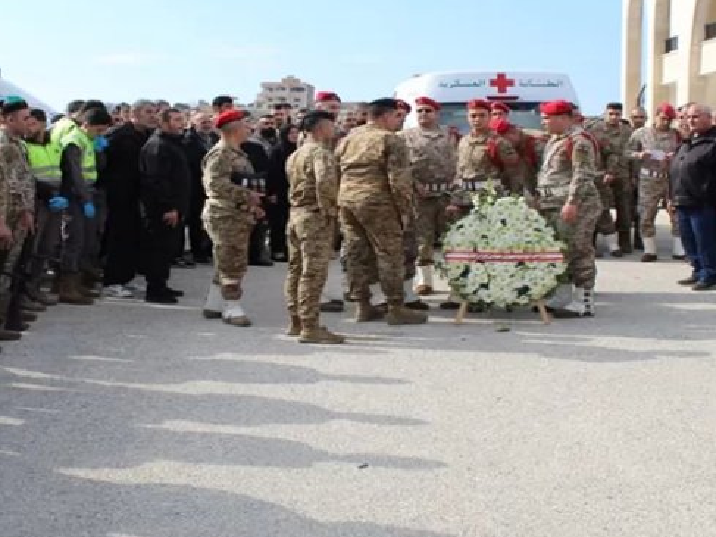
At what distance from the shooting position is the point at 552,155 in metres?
10.5

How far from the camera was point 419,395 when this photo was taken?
22.9ft

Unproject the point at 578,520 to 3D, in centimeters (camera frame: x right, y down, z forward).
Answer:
(91, 104, 472)

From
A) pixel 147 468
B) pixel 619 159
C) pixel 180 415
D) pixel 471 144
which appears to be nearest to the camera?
pixel 147 468

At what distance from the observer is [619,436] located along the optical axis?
238 inches

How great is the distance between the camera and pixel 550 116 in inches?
408

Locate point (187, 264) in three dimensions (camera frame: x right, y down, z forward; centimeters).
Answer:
(-224, -6, 1449)

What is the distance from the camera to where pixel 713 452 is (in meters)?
5.73

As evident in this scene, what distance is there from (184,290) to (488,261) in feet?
12.2

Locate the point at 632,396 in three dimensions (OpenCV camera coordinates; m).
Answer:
(1.70, 0.79, 7.00)

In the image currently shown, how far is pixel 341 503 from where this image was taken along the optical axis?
16.1ft

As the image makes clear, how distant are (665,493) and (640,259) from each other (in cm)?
1030

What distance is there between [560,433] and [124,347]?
378 centimetres

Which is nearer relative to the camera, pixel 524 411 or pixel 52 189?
pixel 524 411

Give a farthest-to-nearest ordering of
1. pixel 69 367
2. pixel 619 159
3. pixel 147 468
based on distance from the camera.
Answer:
pixel 619 159 → pixel 69 367 → pixel 147 468

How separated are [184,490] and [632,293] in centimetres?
764

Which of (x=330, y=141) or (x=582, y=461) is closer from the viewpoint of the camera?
(x=582, y=461)

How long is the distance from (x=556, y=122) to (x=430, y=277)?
216 cm

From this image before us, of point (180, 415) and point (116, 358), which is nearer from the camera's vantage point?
point (180, 415)

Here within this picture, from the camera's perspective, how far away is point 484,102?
36.4 ft

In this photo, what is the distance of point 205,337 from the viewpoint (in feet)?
29.6

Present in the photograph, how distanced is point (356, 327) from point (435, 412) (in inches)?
125

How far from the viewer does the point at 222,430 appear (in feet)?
20.1
